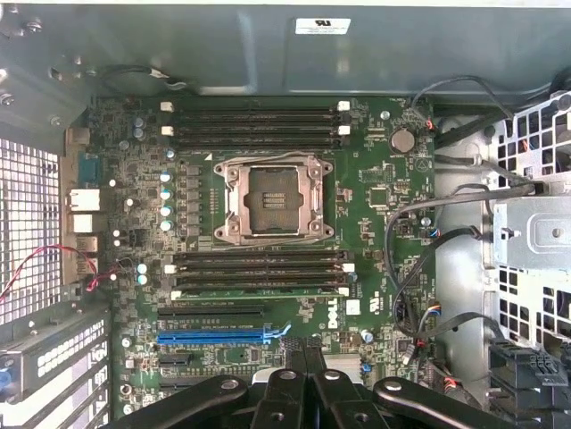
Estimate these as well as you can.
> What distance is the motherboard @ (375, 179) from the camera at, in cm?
31.4 centimeters
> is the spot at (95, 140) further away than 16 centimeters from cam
yes
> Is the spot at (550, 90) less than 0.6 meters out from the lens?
yes
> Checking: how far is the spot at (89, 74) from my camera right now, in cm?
25.3 centimeters
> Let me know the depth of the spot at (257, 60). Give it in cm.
24.7 centimeters
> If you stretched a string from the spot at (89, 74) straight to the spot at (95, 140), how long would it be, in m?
0.060 meters
